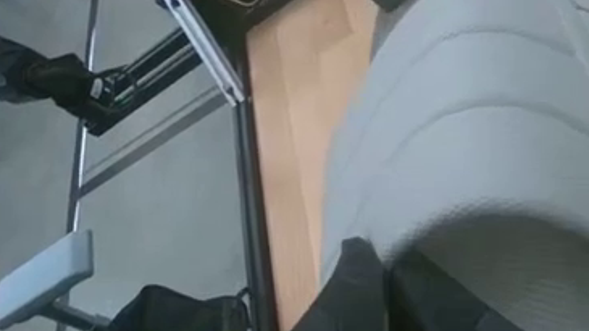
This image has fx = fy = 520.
Prompt: From this vantage point, how far off is the ribbed strap seen at (396,249)?
a) 0.093 meters b) 0.021 meters c) 0.044 meters
Response: a

Prompt: Identify the one closer to the camera: the point at (418,230) or the point at (13,218).
a) the point at (13,218) b) the point at (418,230)
Response: b

Prompt: Does the camera see the point at (258,65) from a shorter distance than the point at (183,215)?
a) Yes b) No
Response: a

Prompt: What's the camera's distance to the point at (20,192)?
a) 3.180 meters b) 4.756 meters
Response: a

Prompt: Tell me how far into the scene the point at (265,222) sits, measured from the camera.
a) 2.543 meters b) 1.157 meters c) 0.527 meters
Response: c

